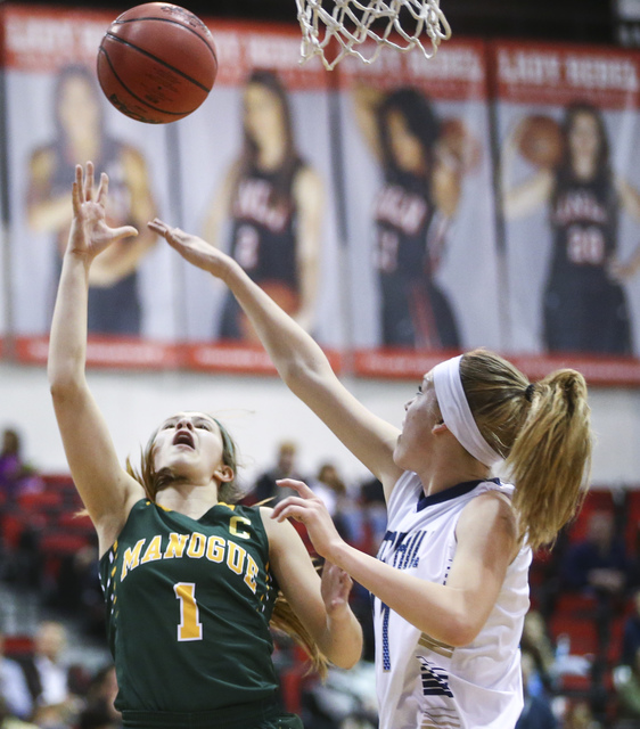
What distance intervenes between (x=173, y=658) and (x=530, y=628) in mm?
10746

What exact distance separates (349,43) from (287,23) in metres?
18.4

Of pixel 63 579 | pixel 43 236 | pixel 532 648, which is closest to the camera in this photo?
pixel 532 648

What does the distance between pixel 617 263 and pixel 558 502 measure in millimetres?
20723

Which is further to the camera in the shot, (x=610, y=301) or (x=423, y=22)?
(x=610, y=301)

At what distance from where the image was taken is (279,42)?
80.4 feet

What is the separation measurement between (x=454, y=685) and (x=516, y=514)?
0.45 metres

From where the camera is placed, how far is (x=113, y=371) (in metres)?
23.8

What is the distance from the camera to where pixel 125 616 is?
5.92 metres

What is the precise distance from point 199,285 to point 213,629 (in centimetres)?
1748

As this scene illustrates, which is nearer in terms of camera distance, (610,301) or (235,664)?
(235,664)

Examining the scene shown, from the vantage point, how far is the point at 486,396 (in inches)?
223

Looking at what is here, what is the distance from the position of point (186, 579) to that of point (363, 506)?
49.1ft

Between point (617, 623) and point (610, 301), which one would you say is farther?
point (610, 301)

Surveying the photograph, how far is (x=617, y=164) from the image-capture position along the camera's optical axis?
85.9ft

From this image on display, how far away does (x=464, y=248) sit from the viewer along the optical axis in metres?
24.7

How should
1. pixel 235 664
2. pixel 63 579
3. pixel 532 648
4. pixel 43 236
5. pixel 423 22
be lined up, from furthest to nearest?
pixel 43 236
pixel 63 579
pixel 532 648
pixel 423 22
pixel 235 664

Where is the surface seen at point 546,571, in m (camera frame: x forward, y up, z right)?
(22.19, -2.10, 2.30)

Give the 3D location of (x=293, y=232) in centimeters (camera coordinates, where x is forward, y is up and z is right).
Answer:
(2403, 145, -29)

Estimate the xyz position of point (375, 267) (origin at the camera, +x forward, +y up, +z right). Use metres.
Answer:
(24.41, 1.09, 0.62)

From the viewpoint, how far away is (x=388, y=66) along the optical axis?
82.4 ft

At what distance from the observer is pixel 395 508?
6238 mm

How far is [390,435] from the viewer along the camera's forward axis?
6.37 metres
